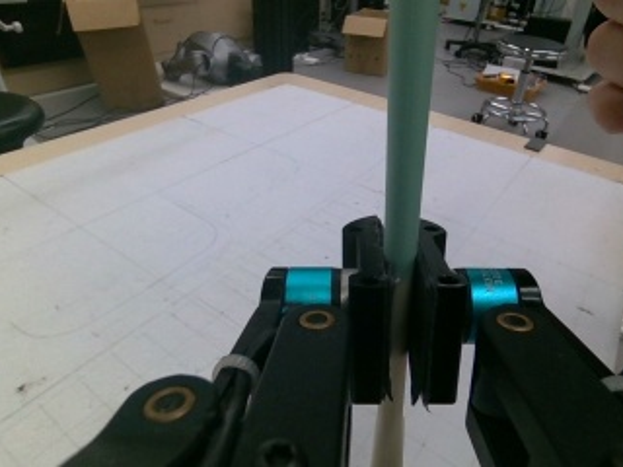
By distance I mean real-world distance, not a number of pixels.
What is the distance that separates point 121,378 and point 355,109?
0.453 m

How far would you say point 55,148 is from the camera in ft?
1.515

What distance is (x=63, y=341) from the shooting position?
0.259 meters

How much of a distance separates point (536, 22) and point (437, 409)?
338.7 cm

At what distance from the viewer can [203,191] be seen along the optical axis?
397 millimetres

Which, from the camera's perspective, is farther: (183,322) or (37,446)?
(183,322)

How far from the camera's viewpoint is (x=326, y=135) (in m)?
0.507

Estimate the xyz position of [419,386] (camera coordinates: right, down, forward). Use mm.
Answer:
(22, 31, 85)

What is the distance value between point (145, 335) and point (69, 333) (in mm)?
44

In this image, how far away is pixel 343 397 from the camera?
55 mm

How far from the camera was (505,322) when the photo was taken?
0.228ft

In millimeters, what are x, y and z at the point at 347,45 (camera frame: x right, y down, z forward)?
(251, -1287, 2878)

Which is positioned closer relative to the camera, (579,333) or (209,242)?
(579,333)

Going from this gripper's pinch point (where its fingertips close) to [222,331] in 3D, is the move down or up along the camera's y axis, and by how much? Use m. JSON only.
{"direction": "down", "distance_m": 0.053}

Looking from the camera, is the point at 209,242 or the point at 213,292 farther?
the point at 209,242

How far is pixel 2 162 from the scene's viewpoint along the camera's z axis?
1.432ft

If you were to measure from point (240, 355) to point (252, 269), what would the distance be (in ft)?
0.796

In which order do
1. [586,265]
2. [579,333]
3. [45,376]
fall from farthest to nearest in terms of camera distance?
1. [586,265]
2. [579,333]
3. [45,376]

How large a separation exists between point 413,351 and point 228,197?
321 millimetres

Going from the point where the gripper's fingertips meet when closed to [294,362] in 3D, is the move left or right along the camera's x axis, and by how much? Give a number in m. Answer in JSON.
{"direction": "left", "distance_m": 0.022}

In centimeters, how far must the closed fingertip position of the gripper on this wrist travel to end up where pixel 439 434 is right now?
14.3

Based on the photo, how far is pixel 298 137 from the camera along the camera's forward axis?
498 millimetres

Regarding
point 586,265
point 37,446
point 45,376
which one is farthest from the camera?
point 586,265

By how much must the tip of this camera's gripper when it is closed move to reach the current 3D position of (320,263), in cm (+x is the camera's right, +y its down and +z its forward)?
(-1.3, 1.5, 20.3)

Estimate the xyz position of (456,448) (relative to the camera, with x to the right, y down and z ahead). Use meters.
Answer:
(0.072, 0.107, 0.203)

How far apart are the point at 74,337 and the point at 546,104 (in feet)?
9.629

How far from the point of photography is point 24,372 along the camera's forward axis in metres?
0.241
